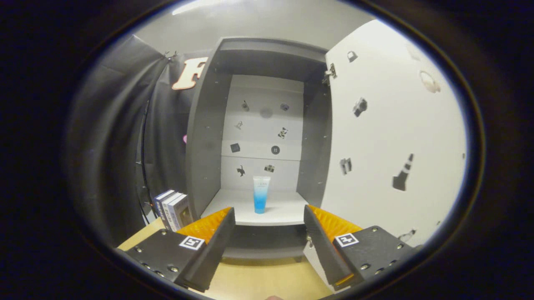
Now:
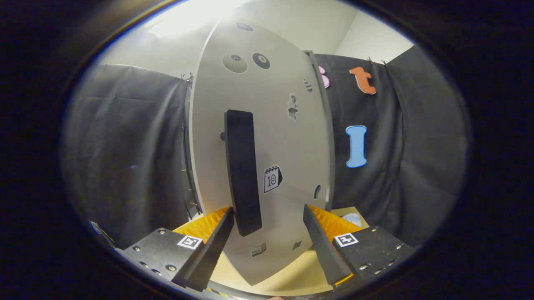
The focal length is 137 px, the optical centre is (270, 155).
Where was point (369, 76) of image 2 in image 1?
hidden
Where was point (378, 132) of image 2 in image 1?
hidden
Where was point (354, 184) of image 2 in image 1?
hidden
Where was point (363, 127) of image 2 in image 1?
hidden
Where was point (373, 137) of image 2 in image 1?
hidden
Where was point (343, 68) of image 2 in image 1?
hidden
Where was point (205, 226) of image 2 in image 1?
on the gripper
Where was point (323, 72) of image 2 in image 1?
hidden
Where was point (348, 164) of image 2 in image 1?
hidden
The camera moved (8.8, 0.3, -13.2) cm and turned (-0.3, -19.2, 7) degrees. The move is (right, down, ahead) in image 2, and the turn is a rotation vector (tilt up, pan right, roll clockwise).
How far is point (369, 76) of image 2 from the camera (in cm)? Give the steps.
In image 1: hidden, so can't triangulate
Depth ≈ 66.2 cm
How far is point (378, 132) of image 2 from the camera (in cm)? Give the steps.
In image 1: hidden, so can't triangulate
Depth ≈ 73.3 cm
